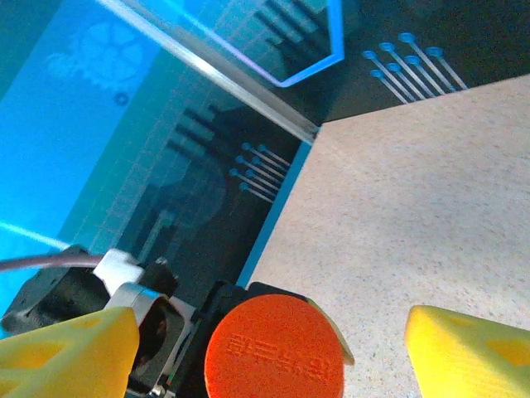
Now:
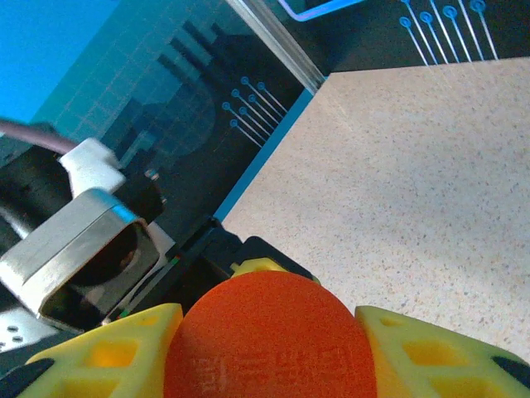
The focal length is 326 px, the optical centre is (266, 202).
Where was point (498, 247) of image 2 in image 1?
[509, 263]
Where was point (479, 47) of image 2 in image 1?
[449, 82]
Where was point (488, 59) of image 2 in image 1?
[459, 90]
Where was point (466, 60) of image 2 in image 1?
[440, 94]
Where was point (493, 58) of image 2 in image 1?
[462, 89]
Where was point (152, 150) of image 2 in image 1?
[174, 225]
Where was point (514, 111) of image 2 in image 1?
[493, 133]
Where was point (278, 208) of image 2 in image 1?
[299, 259]
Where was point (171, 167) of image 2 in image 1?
[192, 237]
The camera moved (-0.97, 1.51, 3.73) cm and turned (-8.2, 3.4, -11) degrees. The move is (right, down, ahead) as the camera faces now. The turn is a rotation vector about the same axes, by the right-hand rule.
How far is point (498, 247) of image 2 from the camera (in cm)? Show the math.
Match in image 1: (509, 263)
Lens distortion: small
Corrected for the turn = (509, 263) rotated by (8.2, -3.4, 11) degrees = (464, 255)
Disparity in x = 464 - 498 = -34 px
Pixels from centre = 464 - 266 = 198 px
Depth = (focal length · move right - pixels from centre · move ahead) / disparity = (326 · (-0.97) - 198 · 3.73) / (-34) = (-316.22 - 738.54) / (-34) = -1054.76 / (-34) = 31.0 cm
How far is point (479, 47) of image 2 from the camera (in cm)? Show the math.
Match in image 1: (449, 82)
Lens distortion: small
Corrected for the turn = (449, 82) rotated by (8.2, -3.4, 11) degrees = (458, 69)
Disparity in y = 69 - 47 = 22 px
Pixels from centre = 69 - 202 = -133 px
Depth = (focal length · move down - pixels from centre · move ahead) / disparity = (326 · 1.51 - (-133) · 3.73) / 22 = (492.26 - (-496.09)) / 22 = 988.35 / 22 = 44.9 cm
